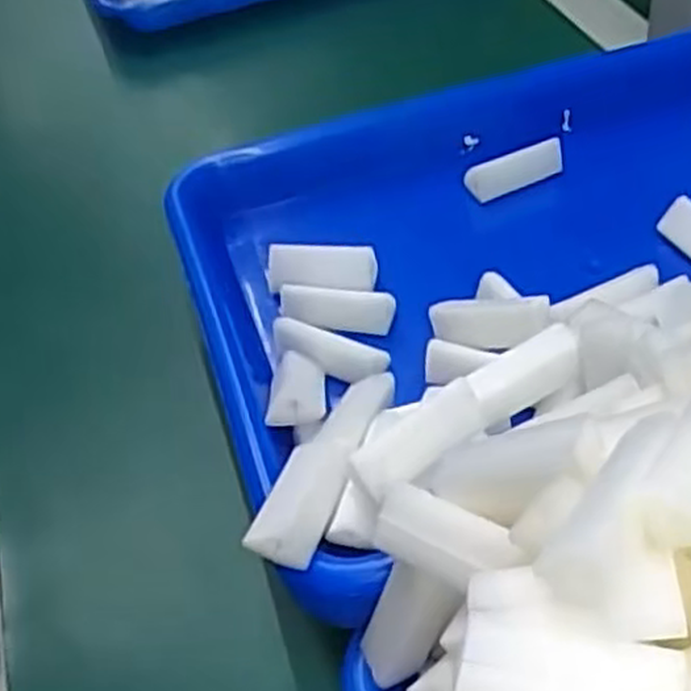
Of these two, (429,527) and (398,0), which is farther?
(398,0)

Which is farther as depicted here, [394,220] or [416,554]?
[394,220]

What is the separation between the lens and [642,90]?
463 mm

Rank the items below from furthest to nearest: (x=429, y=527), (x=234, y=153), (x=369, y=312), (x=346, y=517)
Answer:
(x=234, y=153), (x=369, y=312), (x=346, y=517), (x=429, y=527)

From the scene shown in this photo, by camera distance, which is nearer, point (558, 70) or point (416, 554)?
point (416, 554)

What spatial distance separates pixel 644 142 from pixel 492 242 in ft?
0.325

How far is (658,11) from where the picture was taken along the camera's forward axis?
52.0cm

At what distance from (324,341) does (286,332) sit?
0.053ft

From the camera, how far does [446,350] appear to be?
0.332 m

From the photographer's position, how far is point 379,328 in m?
0.368

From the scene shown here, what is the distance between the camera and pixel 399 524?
0.241 metres

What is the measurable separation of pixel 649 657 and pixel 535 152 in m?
0.300

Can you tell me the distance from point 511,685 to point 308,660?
16.2cm

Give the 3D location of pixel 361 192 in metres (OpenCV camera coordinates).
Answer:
(0.008, -0.075, 0.443)

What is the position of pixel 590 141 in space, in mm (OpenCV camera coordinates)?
(130, -108, 469)

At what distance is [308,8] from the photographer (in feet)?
2.163

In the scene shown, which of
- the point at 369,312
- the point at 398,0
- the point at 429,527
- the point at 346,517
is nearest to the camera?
the point at 429,527

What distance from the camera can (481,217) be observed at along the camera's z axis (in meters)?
0.434

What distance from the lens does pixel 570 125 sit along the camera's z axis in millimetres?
468

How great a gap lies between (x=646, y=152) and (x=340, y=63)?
28.4 centimetres

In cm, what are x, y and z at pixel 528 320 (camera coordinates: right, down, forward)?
(6.7, -0.9, 32.1)

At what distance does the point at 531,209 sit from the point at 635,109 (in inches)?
3.47

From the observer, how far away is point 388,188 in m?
0.440
